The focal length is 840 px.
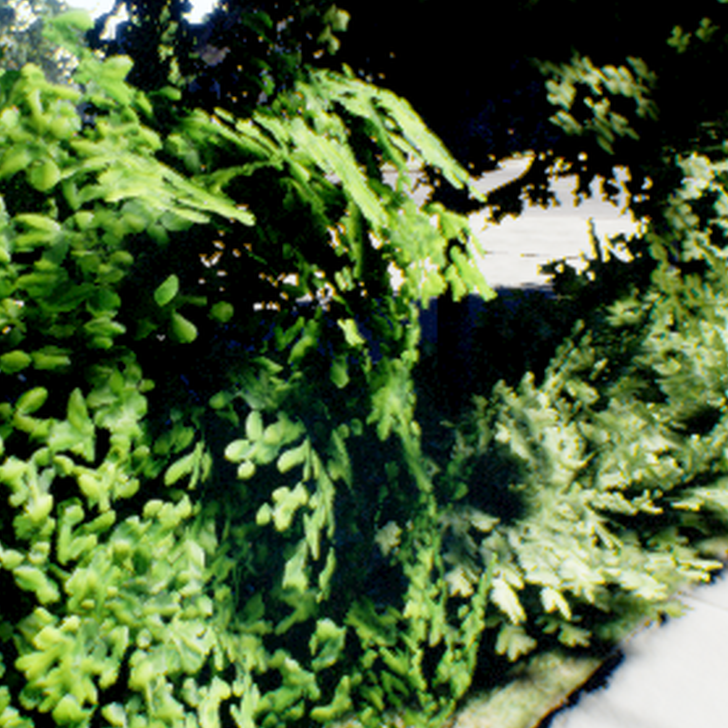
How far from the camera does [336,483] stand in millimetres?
3478

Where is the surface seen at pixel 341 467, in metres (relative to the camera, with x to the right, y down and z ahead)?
(-0.09, 0.30, 2.54)

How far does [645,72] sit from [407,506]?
1.63 metres

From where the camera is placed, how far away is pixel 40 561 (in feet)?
4.99

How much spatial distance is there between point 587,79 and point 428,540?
1.54 m

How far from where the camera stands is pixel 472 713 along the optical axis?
123 inches

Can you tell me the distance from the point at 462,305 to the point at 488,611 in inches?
48.9

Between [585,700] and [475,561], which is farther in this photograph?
[475,561]

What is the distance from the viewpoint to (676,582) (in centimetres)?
396

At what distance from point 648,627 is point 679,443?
3.07ft

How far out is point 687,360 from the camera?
477 cm

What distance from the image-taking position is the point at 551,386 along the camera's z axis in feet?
12.9

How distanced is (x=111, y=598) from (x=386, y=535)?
5.47ft

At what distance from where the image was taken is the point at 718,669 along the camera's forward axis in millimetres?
3426

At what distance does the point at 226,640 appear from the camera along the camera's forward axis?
7.07 feet

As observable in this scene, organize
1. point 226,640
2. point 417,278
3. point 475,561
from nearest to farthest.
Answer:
point 226,640
point 417,278
point 475,561

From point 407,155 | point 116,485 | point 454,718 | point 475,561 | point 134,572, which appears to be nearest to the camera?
point 116,485

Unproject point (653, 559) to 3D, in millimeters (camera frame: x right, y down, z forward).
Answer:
(1161, 807, 3956)

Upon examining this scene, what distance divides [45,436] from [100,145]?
648 mm

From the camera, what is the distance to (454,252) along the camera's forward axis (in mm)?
2392

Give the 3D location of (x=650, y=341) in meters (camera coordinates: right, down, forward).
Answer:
(1.40, -0.14, 4.70)

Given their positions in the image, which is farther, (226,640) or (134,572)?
(226,640)

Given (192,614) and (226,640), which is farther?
(226,640)
